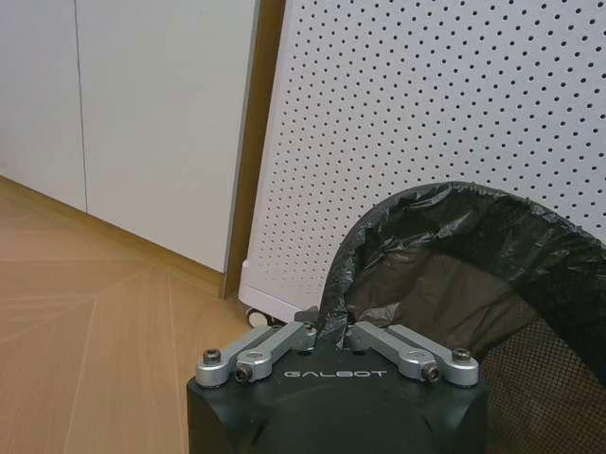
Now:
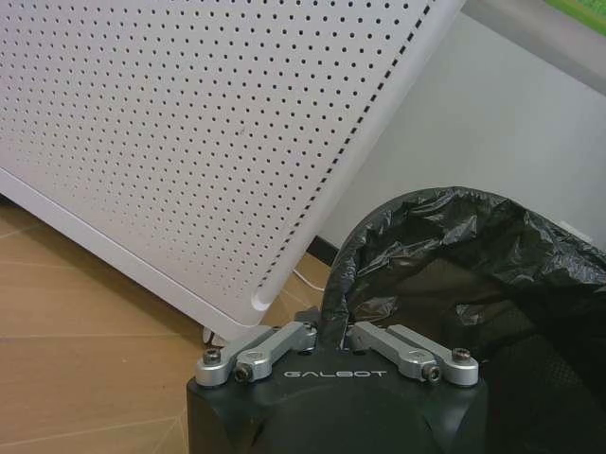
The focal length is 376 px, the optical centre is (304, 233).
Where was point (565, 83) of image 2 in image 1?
out of view
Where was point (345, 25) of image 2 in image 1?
out of view
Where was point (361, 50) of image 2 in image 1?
out of view
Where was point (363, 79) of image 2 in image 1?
out of view
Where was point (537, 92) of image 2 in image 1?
out of view
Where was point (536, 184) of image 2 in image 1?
out of view
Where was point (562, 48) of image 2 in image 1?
out of view
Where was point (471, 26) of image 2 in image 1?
out of view
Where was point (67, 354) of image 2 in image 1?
out of view
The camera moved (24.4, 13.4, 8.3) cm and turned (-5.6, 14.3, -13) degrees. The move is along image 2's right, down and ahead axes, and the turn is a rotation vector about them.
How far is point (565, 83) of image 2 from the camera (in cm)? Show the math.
Same point in image 1: out of view, so can't triangulate
Depth: about 79.0 cm
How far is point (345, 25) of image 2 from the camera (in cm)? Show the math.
Same point in image 1: out of view, so can't triangulate
Depth: about 39.0 cm
